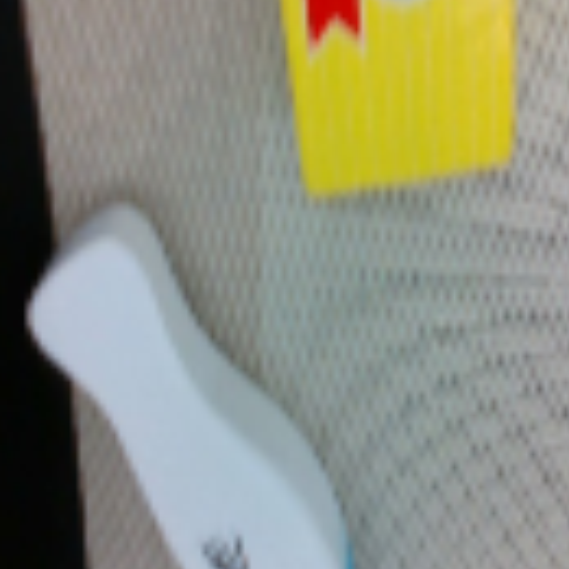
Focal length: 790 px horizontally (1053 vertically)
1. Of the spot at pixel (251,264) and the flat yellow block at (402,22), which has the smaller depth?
I'd say the flat yellow block at (402,22).
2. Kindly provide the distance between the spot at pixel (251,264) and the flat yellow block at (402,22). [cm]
About 5.4cm, straight-line.
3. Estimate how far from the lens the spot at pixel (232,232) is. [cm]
I'd say 15.8cm.
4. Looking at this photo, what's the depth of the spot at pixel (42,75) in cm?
That's 15.2cm.
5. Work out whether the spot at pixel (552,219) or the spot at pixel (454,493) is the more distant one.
The more distant is the spot at pixel (454,493).
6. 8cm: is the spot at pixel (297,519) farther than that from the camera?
Yes.
